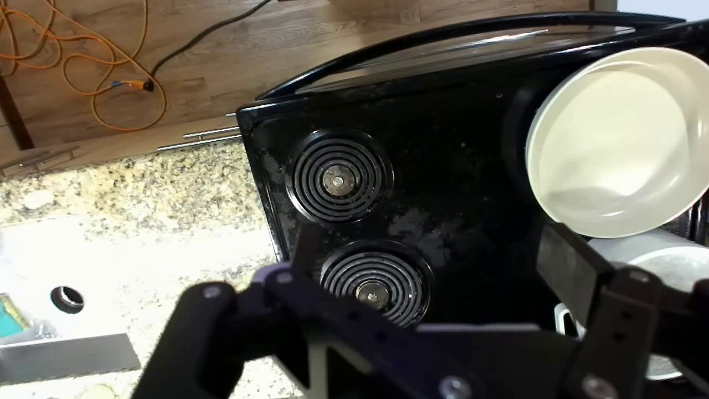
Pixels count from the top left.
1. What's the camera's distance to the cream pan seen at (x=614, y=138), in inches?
24.5 inches
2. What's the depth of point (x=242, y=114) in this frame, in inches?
25.5 inches
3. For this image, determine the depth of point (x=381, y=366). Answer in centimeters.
7.7 centimeters
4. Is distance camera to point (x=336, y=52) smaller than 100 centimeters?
no
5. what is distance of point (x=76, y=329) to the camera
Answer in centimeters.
89.7 centimeters
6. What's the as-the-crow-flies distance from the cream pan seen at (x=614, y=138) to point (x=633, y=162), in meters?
0.053 meters
